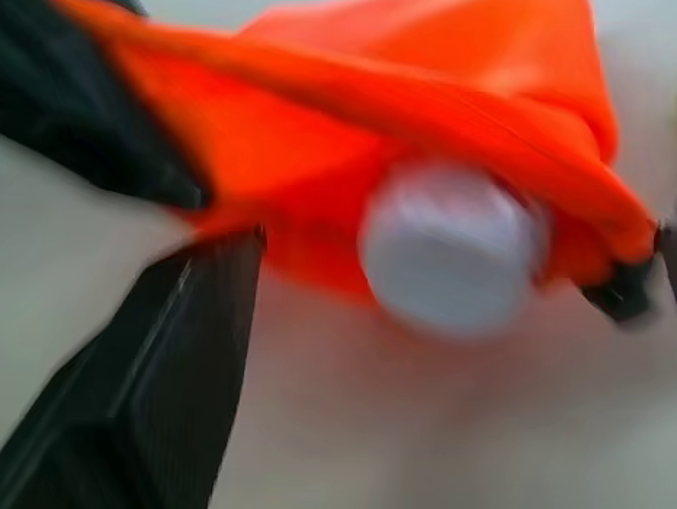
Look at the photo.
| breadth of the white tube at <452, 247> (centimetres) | 3.2 |
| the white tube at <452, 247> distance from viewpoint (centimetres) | 9.3 |
